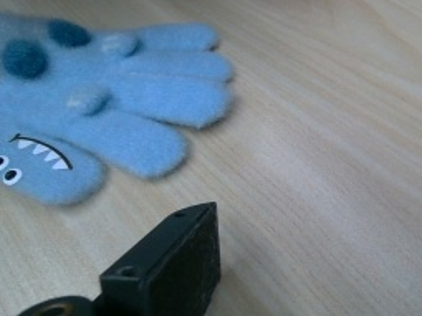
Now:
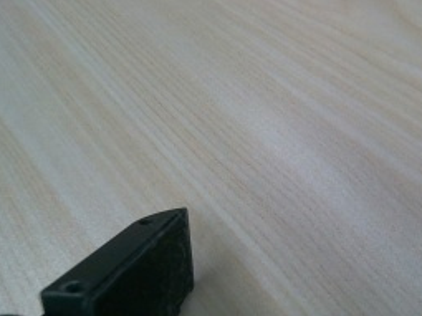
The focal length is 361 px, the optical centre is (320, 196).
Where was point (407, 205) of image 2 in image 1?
[393, 212]
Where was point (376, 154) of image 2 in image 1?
[363, 163]
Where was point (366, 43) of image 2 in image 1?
[353, 56]
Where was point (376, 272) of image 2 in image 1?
[363, 276]
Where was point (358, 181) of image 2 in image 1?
[345, 189]
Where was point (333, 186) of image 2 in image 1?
[321, 194]
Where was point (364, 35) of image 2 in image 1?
[351, 48]
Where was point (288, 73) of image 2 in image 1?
[277, 86]
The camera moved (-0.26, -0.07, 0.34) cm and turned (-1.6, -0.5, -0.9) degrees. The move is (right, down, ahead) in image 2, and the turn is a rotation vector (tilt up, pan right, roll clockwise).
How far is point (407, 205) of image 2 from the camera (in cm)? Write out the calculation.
In image 1: (393, 212)
Lens distortion: small
Corrected for the turn = (393, 212) rotated by (1.6, 0.5, 0.9) degrees = (396, 203)
Shift in x = 396 - 407 = -11 px
Pixels from centre = 396 - 320 = 76 px
Depth = (focal length * move right - pixels from centre * move ahead) / shift = (361 * (-0.26) - 76 * 0.34) / (-11) = (-93.86 - 25.84) / (-11) = -119.7 / (-11) = 10.9 cm
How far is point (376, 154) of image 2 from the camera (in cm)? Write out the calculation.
In image 1: (363, 163)
Lens distortion: small
Corrected for the turn = (363, 163) rotated by (1.6, 0.5, 0.9) degrees = (367, 153)
Shift in x = 367 - 376 = -9 px, too small to triangulate
Estimated depth ~ 11.8 cm
